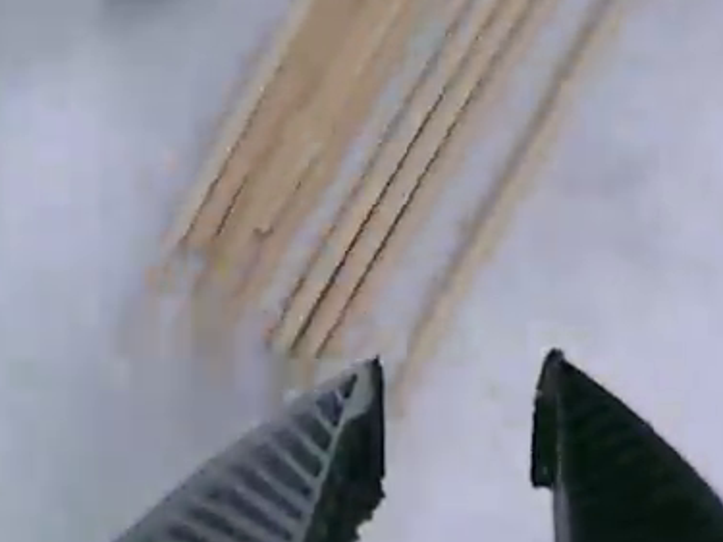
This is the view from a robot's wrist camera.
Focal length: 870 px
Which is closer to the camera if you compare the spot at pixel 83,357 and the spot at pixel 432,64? The spot at pixel 432,64.
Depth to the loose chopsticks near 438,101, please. Roughly 21.1 cm.
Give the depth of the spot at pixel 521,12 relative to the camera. Roughly 20.2 cm.
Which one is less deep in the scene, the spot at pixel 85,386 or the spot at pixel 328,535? The spot at pixel 328,535.
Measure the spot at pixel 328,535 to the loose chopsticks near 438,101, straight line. Roughly 13.4 cm.
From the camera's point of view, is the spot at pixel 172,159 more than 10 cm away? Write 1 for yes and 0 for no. 1
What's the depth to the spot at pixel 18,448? Roughly 26.1 cm.
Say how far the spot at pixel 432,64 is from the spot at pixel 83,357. Roughly 12.6 cm.
